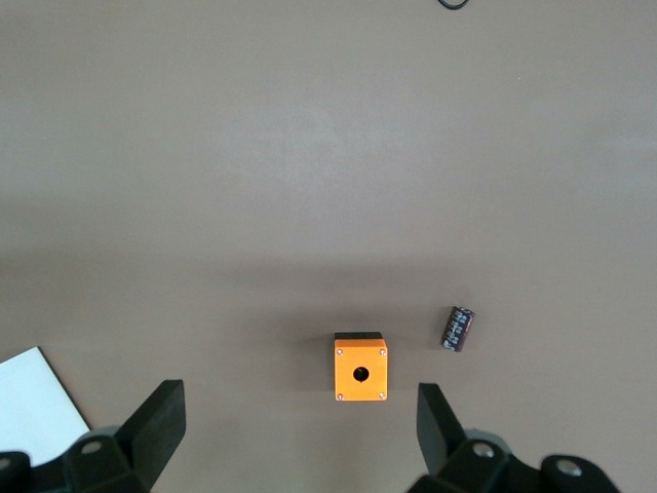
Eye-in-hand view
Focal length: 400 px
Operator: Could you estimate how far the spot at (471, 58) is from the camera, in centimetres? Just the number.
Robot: 55.1
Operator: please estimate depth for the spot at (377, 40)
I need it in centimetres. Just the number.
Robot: 54.8
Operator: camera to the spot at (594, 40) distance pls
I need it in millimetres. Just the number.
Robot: 548
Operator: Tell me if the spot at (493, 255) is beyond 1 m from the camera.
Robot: no
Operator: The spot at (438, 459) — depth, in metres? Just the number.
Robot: 0.122
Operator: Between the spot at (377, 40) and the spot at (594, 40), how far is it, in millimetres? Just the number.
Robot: 304
